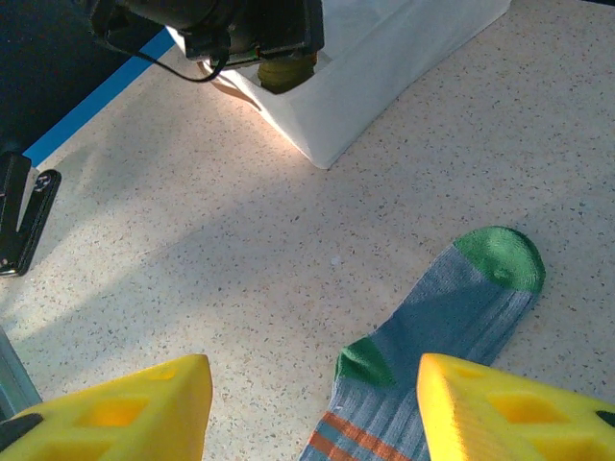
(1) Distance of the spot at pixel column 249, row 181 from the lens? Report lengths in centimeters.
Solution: 42.7 centimeters
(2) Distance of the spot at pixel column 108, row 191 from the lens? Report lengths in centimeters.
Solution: 47.9 centimeters
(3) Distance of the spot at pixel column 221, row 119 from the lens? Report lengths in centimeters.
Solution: 48.8 centimeters
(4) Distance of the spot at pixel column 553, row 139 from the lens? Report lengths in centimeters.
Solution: 35.6 centimeters
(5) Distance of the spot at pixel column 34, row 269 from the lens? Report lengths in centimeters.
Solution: 44.8 centimeters
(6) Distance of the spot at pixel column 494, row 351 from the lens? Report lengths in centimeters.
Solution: 28.1 centimeters
